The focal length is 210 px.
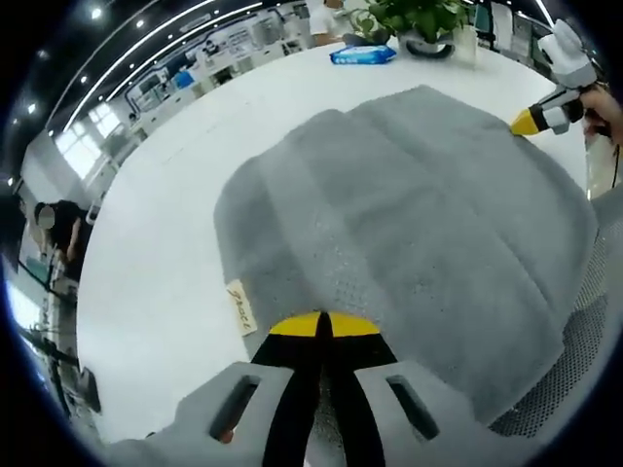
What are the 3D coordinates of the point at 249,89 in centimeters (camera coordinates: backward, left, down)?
(-48.9, 20.8, -40.9)

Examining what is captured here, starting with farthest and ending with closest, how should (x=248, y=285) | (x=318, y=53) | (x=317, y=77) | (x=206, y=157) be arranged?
(x=318, y=53) → (x=317, y=77) → (x=206, y=157) → (x=248, y=285)

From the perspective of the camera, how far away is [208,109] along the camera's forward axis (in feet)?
1.638

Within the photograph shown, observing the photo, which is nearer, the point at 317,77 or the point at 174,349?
the point at 174,349

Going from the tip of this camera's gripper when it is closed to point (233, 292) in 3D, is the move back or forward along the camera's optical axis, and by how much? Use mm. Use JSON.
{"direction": "forward", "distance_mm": 26}

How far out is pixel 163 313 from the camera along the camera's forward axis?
0.153 meters

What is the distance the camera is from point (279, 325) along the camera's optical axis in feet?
0.287

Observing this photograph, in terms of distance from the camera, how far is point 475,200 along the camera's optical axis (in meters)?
0.141

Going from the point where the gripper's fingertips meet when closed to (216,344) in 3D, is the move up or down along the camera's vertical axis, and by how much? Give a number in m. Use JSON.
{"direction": "down", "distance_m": 0.042}

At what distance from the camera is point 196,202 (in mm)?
230

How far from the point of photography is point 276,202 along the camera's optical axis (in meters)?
0.188

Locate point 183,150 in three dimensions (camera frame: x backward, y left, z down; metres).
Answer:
(-0.357, 0.297, -0.167)

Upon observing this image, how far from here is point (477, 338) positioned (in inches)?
3.31

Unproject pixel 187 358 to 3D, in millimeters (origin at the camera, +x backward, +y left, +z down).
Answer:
(-124, 115, 114)

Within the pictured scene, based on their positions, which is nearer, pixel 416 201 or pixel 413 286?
pixel 413 286

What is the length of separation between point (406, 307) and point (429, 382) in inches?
2.72

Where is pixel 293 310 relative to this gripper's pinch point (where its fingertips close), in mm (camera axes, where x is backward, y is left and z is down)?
(-6, 15, 6)

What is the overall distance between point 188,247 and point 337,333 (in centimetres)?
18.7

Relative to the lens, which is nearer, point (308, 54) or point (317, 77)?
point (317, 77)

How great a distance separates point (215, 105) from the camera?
19.68 inches

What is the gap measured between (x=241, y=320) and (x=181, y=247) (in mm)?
122

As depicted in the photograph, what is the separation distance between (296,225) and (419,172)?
121 millimetres

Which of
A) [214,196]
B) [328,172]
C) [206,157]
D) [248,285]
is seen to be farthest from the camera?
[206,157]

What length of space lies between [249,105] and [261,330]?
44.1 centimetres

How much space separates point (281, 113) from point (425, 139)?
0.234 metres

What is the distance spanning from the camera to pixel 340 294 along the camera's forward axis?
0.423ft

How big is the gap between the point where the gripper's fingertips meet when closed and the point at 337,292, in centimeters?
1.7
